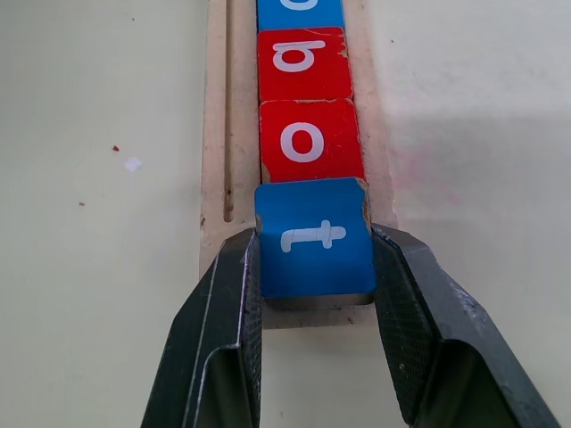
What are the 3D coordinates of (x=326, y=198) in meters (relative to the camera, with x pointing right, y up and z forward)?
(0.012, 0.004, 0.096)

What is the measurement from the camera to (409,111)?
0.12m

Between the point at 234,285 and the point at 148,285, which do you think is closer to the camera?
the point at 234,285

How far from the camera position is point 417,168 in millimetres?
112

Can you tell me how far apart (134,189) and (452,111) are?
0.360 ft

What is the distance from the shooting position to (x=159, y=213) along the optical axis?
0.11 metres

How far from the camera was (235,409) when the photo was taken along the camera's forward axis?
63 millimetres

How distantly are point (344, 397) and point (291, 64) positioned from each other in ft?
0.33

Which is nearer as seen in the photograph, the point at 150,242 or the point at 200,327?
the point at 200,327

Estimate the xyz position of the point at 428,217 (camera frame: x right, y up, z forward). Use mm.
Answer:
(46, -1, 108)

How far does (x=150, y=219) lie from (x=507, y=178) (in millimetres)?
115

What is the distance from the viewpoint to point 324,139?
0.11 m

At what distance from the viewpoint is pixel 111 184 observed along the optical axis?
4.44 inches

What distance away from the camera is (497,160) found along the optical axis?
0.12 metres

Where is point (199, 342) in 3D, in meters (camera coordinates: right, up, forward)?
(-0.014, -0.022, 0.059)

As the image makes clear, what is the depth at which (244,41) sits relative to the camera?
0.407 ft

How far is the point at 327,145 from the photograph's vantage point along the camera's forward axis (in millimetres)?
108

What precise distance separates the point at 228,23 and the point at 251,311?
0.352 ft

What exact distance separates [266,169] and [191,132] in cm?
3.0

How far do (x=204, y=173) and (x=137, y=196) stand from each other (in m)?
0.02

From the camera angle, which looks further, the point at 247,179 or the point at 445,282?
the point at 247,179
